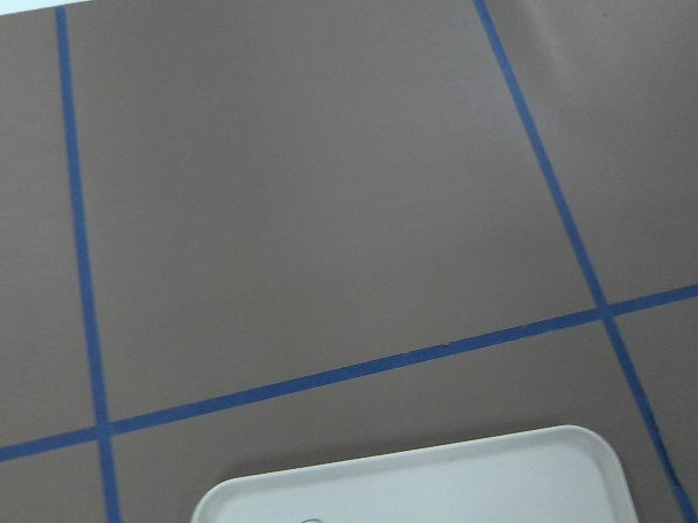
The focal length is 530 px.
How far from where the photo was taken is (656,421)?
1.317 feet

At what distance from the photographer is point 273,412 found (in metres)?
0.399

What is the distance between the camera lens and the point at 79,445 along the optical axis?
39.0 centimetres

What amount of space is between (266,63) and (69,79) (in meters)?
0.181

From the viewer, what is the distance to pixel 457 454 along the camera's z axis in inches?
15.37

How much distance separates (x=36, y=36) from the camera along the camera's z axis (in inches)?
19.87

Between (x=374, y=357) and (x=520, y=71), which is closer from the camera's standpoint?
(x=374, y=357)

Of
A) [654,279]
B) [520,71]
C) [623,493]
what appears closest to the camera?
[623,493]

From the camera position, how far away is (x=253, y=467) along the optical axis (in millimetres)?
387

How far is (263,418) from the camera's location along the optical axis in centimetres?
39.8

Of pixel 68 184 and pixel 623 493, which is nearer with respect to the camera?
pixel 623 493

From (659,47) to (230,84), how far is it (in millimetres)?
413

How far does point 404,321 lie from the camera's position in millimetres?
423

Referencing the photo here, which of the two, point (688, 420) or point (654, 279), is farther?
point (654, 279)

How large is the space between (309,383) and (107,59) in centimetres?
35.4

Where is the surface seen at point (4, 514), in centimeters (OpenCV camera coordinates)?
(-24.4, 17.9, 37.5)

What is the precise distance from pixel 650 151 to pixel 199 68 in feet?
1.369

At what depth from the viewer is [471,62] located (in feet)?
1.653

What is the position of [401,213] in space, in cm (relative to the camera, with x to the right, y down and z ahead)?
(4.4, -4.0, 45.3)

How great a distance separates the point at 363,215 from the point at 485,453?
0.210 metres

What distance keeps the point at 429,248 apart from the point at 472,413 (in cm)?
13.5

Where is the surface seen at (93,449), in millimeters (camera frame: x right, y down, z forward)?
(-186, 137, 389)

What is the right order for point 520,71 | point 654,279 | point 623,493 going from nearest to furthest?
1. point 623,493
2. point 654,279
3. point 520,71
